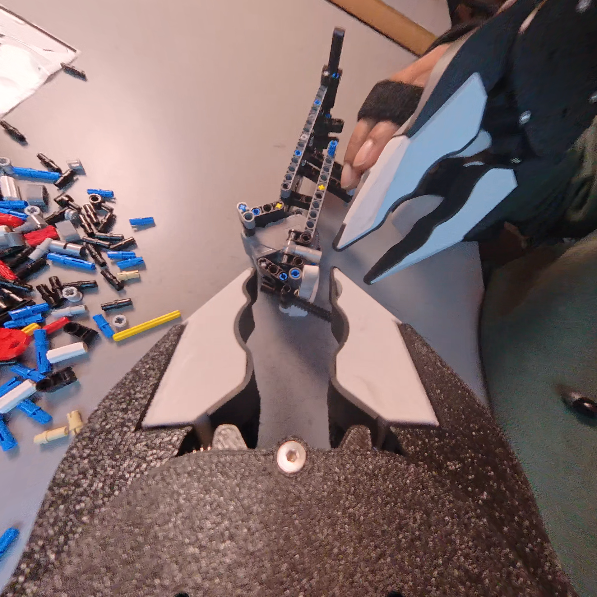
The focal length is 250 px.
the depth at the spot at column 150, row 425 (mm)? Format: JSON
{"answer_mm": 62}
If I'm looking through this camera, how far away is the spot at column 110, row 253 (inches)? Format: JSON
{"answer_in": 6.6}
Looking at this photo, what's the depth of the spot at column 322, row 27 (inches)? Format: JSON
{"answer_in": 14.9}
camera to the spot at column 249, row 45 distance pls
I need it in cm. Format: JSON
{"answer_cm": 30.5}
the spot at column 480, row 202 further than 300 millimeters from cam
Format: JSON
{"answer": false}
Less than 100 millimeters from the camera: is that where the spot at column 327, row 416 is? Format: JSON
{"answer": false}
